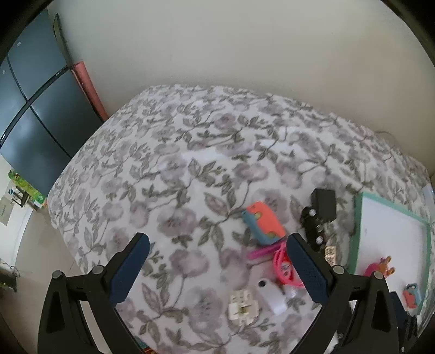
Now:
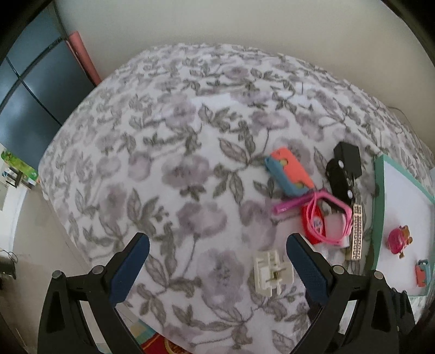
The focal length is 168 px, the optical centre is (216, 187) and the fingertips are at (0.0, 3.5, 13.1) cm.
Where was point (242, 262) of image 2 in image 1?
[220, 297]
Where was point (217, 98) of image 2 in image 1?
[205, 152]
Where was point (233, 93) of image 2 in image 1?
[219, 147]
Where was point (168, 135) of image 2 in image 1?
[163, 188]
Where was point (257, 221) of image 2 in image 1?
[234, 265]
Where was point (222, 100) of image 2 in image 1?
[209, 154]
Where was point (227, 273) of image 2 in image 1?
[208, 305]
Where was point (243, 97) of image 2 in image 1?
[228, 150]
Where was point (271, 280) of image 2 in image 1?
[239, 313]
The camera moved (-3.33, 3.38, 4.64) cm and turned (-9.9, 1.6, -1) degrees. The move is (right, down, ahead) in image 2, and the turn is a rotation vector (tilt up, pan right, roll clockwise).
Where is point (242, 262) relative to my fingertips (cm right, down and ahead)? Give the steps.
Same point in image 1: (220, 297)
Lens distortion: significant, but it mostly cancels in the depth
Corrected for the turn = (220, 297) rotated by (9.9, -1.6, 1) degrees = (214, 259)
Shift in x = 214 − 242 = -28 px
Pixels from centre = 214 − 216 = -2 px
Depth = (focal length × move right − pixels from centre × move ahead) ÷ shift = (168 × (-3.33) − (-2) × 4.64) ÷ (-28) = (-559.44 − (-9.28)) ÷ (-28) = -550.16 ÷ (-28) = 19.6 cm
Right of the camera ≈ 3.2 cm
Down from the camera ≈ 9.5 cm
Offset = (right, down, depth) − fingertips = (3.2, 9.5, 19.6) − (0.0, 3.5, 13.1) = (3.2, 6.0, 6.5) cm
Between the fingers? no
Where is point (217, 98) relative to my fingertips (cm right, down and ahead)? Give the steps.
Same point in image 1: (205, 152)
Lens distortion: too large to triangulate
Depth by eye ≈ 28.0 cm
Right of the camera ≈ 0.2 cm
Down from the camera ≈ -16.4 cm
Offset = (right, down, depth) − fingertips = (0.2, -16.4, 28.0) − (0.0, 3.5, 13.1) = (0.2, -19.9, 14.9) cm
Between the fingers? no
